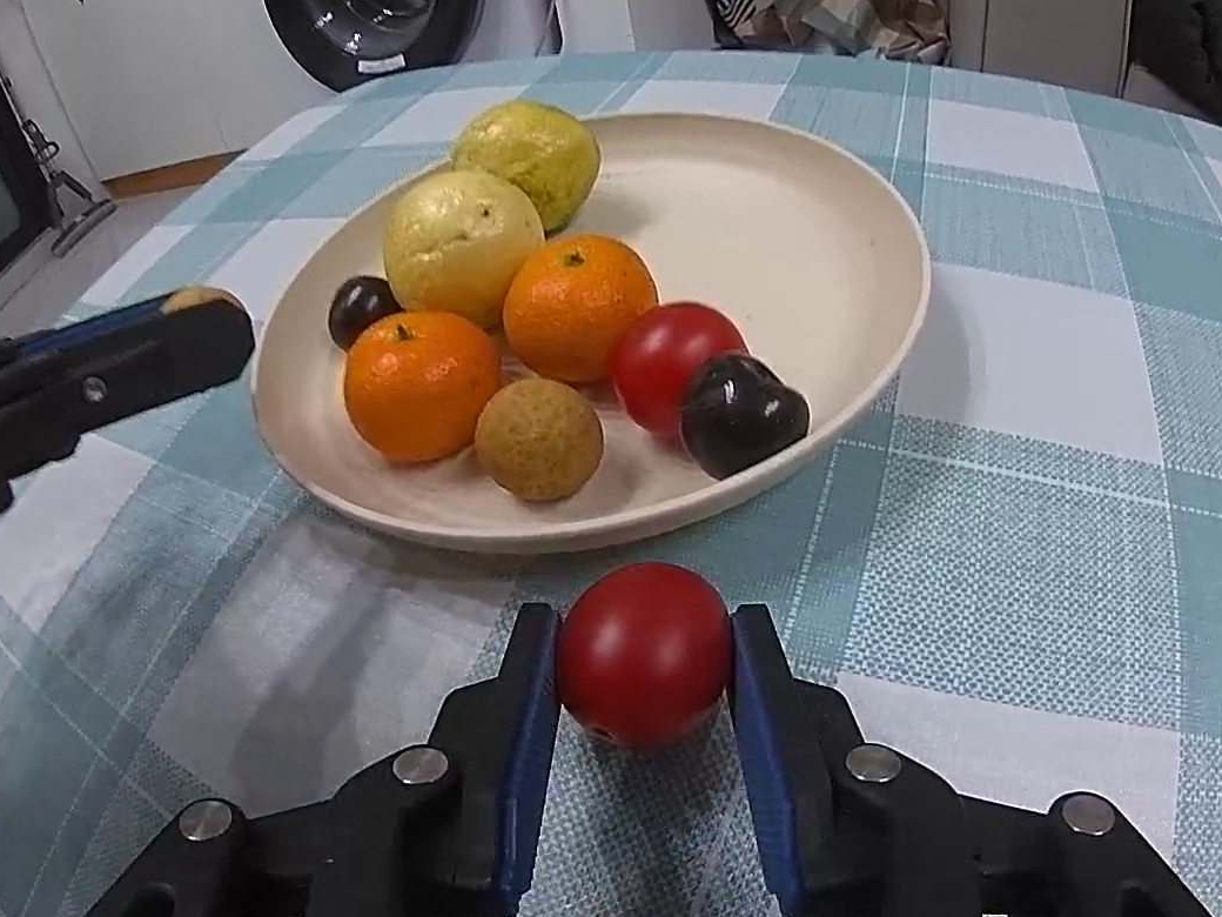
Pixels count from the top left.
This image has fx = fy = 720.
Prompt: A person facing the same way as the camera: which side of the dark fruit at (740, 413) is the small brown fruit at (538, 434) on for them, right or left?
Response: left

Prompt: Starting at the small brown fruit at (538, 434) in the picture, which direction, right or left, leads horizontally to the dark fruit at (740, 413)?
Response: right

